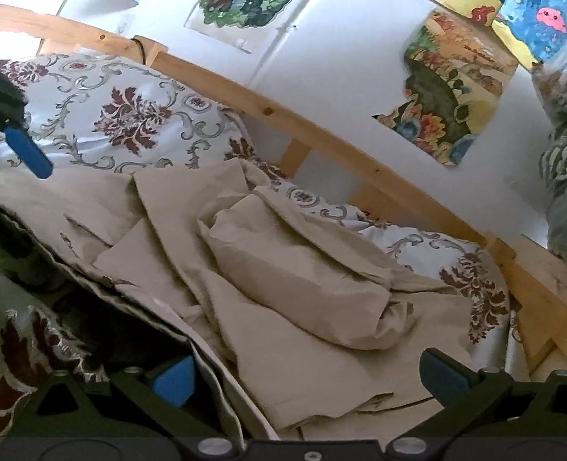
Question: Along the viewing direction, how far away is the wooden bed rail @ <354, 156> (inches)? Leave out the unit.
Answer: 28.4

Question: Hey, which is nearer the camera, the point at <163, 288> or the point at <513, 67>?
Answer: point at <163, 288>

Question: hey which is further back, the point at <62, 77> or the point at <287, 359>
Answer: point at <62, 77>

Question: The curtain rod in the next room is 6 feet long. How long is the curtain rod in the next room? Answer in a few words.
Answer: 6 feet

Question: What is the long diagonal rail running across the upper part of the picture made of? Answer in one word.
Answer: Wood

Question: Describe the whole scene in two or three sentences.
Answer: A beige garment lies crumpled over white bedding with a dark floral and scroll pattern, beside a wooden rail. Colourful pictures hang on the pale wall behind. Black gripper parts with blue pads show at the bottom and left edges of the view.

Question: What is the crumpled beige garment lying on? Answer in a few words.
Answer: Patterned white bedding

